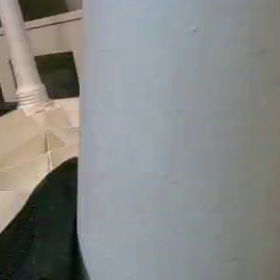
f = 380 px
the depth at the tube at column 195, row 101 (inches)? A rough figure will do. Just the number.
2
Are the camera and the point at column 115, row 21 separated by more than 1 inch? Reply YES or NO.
YES
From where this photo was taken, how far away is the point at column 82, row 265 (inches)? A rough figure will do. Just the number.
3
